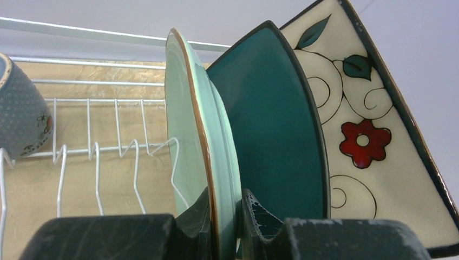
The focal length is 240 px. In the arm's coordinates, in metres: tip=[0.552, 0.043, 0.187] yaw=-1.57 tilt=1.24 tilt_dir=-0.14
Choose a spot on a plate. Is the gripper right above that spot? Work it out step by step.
Plate: pixel (200, 100)
Going straight down, the gripper lands at: (178, 221)
Error right in the picture ≈ -0.035 m, after correcting for the viewing angle (in raw pixels, the point is right of the landing spot)
Error up in the picture ≈ 0.024 m
Picture right, in the arm's axes = (cos(yaw), sin(yaw)) = (cos(-1.57), sin(-1.57)) = (0.001, -1.000)
Picture up, in the arm's axes = (-sin(yaw), cos(yaw)) = (1.000, 0.001)
Move = error right × picture right + error up × picture up = -0.035 × (0.001, -1.000) + 0.024 × (1.000, 0.001) = (0.024, 0.035) m
Goal = tip + move = (0.552, 0.043) + (0.024, 0.035) = (0.576, 0.078) m
Distance to move = √(0.024² + 0.035²) = 0.042 m
Lined up (within 0.02 m)? 0.042 ≥ 0.02, so no
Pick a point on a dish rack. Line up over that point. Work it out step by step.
Dish rack: pixel (59, 153)
Going straight down, the gripper lands at: (178, 221)
Error right in the picture ≈ -0.136 m
Error up in the picture ≈ 0.063 m
Picture right, in the arm's axes = (cos(yaw), sin(yaw)) = (cos(-1.57), sin(-1.57)) = (0.001, -1.000)
Picture up, in the arm's axes = (-sin(yaw), cos(yaw)) = (1.000, 0.001)
Move = error right × picture right + error up × picture up = -0.136 × (0.001, -1.000) + 0.063 × (1.000, 0.001) = (0.063, 0.136) m
Goal = tip + move = (0.552, 0.043) + (0.063, 0.136) = (0.615, 0.179) m
Distance to move = √(0.063² + 0.136²) = 0.150 m
Lined up before moving (within 0.02 m)? 0.150 ≥ 0.02, so no
